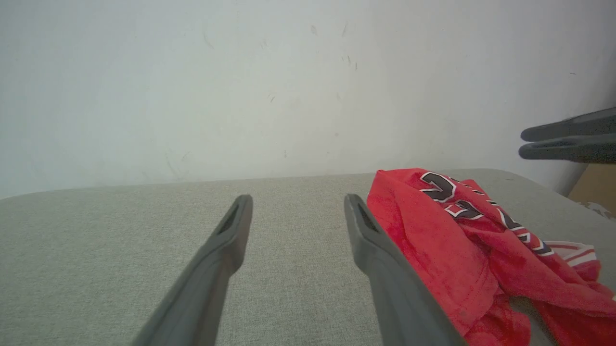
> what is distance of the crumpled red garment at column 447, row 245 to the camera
roughly 22.9 cm
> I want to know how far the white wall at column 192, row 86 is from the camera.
roughly 47.0 cm
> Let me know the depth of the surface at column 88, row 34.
roughly 39.5 cm
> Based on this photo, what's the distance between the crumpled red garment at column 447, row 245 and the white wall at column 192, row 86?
roughly 49.5 cm
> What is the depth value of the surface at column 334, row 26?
roughly 46.7 cm
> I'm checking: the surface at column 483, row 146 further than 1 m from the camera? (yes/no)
no
